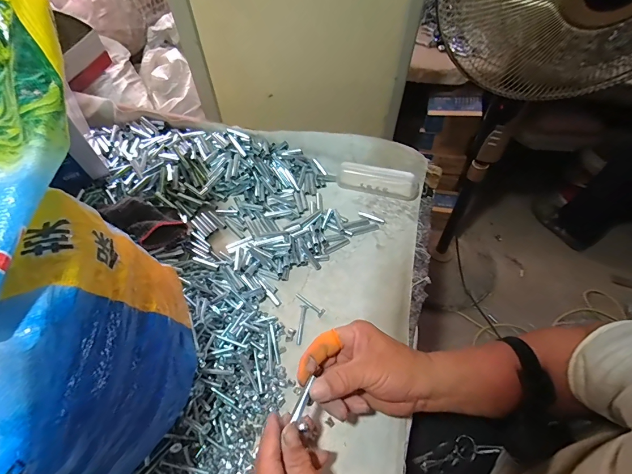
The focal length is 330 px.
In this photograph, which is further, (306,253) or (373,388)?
(306,253)

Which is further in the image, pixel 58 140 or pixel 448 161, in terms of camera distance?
pixel 448 161

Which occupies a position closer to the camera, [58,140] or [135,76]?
[58,140]

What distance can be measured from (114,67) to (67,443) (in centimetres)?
92.5

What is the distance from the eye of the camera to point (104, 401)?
241mm

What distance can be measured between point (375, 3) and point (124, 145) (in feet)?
1.904

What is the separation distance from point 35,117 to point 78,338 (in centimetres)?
14.6

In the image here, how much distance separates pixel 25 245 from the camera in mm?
217

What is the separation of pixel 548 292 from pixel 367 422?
4.199 ft

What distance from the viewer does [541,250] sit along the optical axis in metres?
1.383

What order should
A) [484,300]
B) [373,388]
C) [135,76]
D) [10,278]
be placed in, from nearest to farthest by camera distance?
1. [10,278]
2. [373,388]
3. [135,76]
4. [484,300]

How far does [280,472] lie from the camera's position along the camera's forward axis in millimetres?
293

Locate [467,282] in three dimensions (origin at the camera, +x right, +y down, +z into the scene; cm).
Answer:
(56.3, 16.7, 123.8)

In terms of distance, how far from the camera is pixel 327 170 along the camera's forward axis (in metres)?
0.640

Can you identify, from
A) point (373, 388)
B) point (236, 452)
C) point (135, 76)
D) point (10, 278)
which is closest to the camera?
point (10, 278)

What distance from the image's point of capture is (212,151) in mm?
612

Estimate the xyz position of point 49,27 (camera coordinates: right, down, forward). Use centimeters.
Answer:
(-20.1, -15.8, 24.8)

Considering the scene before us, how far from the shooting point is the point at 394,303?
492 mm

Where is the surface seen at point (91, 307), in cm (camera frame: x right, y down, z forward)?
(-15.6, 4.9, 23.2)

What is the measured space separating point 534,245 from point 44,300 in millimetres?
1614

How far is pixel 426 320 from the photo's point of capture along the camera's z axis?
3.842 ft

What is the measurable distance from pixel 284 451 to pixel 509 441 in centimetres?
23.7

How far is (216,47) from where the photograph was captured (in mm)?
664
